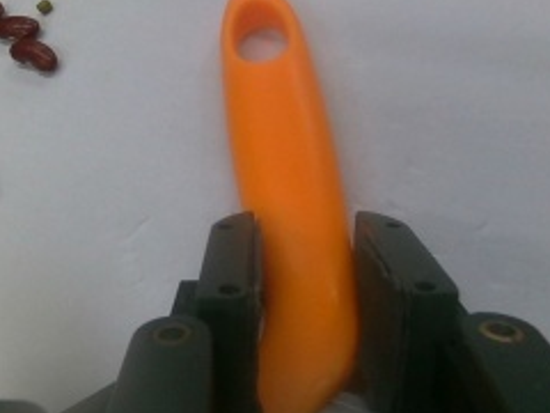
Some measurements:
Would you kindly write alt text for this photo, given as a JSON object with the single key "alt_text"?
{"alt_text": "Dark gripper jaws holding an orange handle with a hole at its end, over a pale surface"}
Distance of point (519, 175) from the lens?
about 12.2cm
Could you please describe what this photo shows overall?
A dark gripper is holding an orange handle with a round hole at its far end, above a plain pale surface. A few small reddish-brown, bean-like objects and a small greenish one lie in the upper left corner.
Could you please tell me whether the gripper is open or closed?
The gripper is closed around an object, with its jaws held apart by it.
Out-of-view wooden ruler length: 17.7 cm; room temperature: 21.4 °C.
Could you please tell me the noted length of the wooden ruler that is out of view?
17.7 cm
In this picture, how far from the camera is the point at (287, 145)?
about 10.4cm
